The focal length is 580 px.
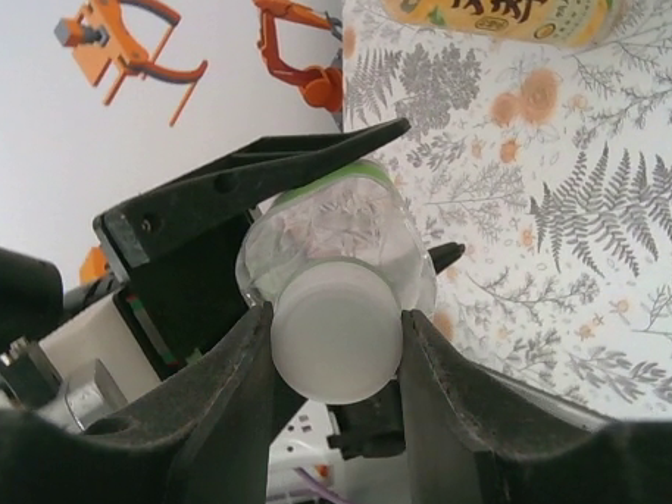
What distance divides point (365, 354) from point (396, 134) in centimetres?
12.6

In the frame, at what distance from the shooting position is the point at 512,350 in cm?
53.4

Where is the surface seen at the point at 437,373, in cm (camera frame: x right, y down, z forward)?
(1.7, 2.1, 9.8)

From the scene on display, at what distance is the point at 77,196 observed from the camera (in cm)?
73.4

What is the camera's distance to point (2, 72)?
68.5 centimetres

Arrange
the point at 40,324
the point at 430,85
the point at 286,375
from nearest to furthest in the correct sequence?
the point at 286,375, the point at 40,324, the point at 430,85

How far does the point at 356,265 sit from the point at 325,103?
2.513ft

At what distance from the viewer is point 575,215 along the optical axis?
0.459m

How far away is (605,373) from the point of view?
1.458ft

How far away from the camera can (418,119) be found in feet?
2.129

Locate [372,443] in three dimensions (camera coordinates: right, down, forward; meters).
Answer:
(0.033, 0.170, 0.516)

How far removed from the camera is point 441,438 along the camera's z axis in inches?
3.34

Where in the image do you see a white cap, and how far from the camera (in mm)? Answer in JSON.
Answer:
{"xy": [334, 332], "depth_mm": 136}

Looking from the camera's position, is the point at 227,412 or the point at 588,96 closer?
the point at 227,412

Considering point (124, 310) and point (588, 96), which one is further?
point (588, 96)

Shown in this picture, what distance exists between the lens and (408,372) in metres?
0.129

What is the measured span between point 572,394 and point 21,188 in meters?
0.653

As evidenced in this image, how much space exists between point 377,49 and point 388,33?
32 millimetres
